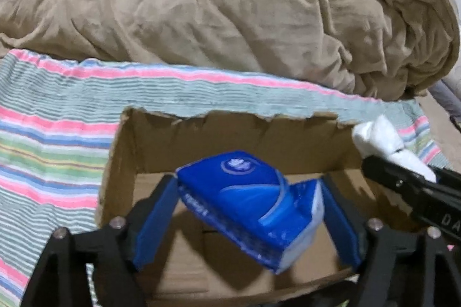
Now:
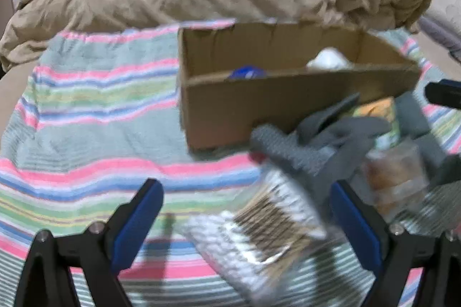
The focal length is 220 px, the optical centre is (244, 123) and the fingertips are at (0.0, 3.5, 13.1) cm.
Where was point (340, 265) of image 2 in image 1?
out of view
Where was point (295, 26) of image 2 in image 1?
[300, 122]
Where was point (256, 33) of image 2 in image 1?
[241, 129]
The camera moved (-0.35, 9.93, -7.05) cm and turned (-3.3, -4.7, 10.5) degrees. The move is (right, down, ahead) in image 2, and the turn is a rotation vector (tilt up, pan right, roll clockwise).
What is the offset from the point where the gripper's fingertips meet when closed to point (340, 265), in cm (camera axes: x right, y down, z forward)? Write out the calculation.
Match in image 1: out of view, so can't triangulate
Depth by eye ≈ 11.7 cm
Right of the camera ≈ 6.6 cm
Down from the camera ≈ 9.8 cm
From the fingertips = (right, down, depth) − fingertips = (6.6, 9.8, 11.7) − (0.0, 3.5, 13.1) = (6.6, 6.3, -1.4) cm
Between the fingers? no
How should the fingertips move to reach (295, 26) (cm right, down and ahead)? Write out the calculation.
Match in image 1: (300, 122)
Lens distortion: too large to triangulate
Depth by eye ≈ 24.7 cm
Right of the camera ≈ 6.3 cm
Down from the camera ≈ -12.0 cm
From the fingertips = (right, down, depth) − fingertips = (6.3, -12.0, 24.7) − (0.0, 3.5, 13.1) = (6.3, -15.5, 11.6) cm
Between the fingers? no
